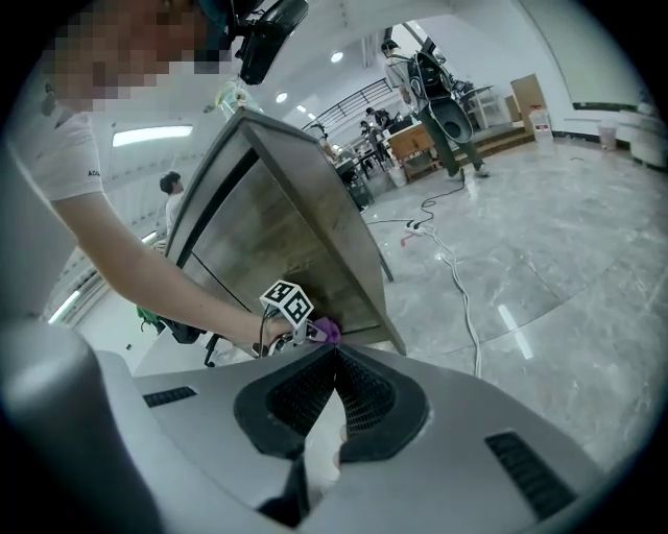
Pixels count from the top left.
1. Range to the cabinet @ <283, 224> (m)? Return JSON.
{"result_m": 0.279}
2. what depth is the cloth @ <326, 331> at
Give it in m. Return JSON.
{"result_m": 0.399}
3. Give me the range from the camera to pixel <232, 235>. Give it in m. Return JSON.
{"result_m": 0.314}
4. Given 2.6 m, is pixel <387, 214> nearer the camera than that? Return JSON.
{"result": true}
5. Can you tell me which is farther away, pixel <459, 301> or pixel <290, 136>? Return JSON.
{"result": "pixel <459, 301>"}
